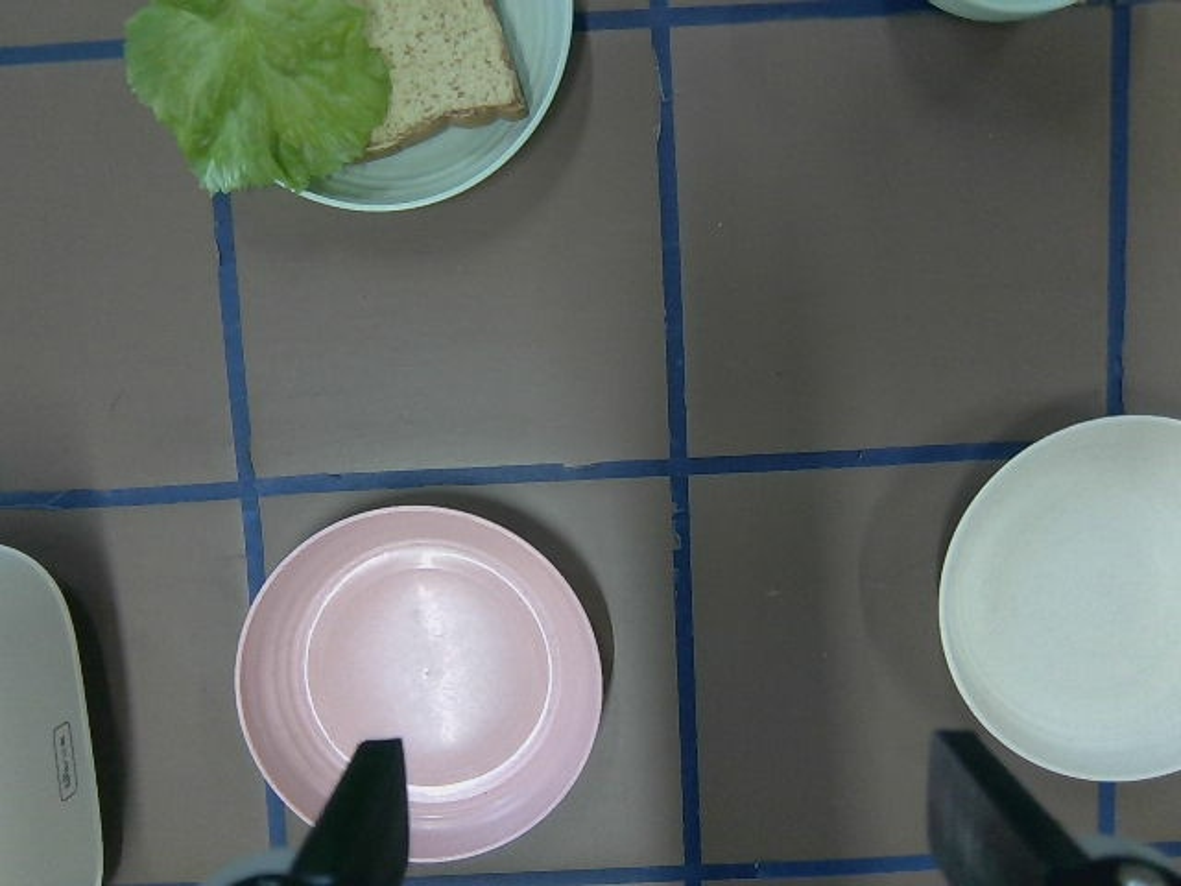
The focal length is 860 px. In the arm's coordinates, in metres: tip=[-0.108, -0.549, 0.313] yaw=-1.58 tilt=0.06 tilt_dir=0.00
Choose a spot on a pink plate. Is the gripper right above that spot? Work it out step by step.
Pink plate: pixel (419, 682)
Going straight down, the gripper lands at: (623, 517)
Offset right in the image ≈ -0.120 m
Offset up in the image ≈ -0.094 m
Image right, in the arm's axes = (cos(yaw), sin(yaw)) = (cos(-1.58), sin(-1.58)) = (-0.009, -1.000)
Image up, in the arm's axes = (-sin(yaw), cos(yaw)) = (1.000, -0.009)
Move = offset right × image right + offset up × image up = -0.120 × (-0.009, -1.000) + (-0.094) × (1.000, -0.009) = (-0.093, 0.121) m
Target = tip + move = (-0.108, -0.549) + (-0.093, 0.121) = (-0.201, -0.428) m
Distance to move = √((-0.093)² + 0.121²) = 0.153 m
Lined up (within 0.02 m)? 0.153 ≥ 0.02, so no
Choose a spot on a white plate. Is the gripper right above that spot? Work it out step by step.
White plate: pixel (1080, 591)
Going straight down, the gripper lands at: (623, 517)
Offset right in the image ≈ 0.256 m
Offset up in the image ≈ -0.048 m
Image right, in the arm's axes = (cos(yaw), sin(yaw)) = (cos(-1.58), sin(-1.58)) = (-0.009, -1.000)
Image up, in the arm's axes = (-sin(yaw), cos(yaw)) = (1.000, -0.009)
Move = offset right × image right + offset up × image up = 0.256 × (-0.009, -1.000) + (-0.048) × (1.000, -0.009) = (-0.050, -0.256) m
Target = tip + move = (-0.108, -0.549) + (-0.050, -0.256) = (-0.158, -0.805) m
Distance to move = √((-0.050)² + (-0.256)²) = 0.261 m
Lined up (within 0.02 m)? 0.261 ≥ 0.02, so no
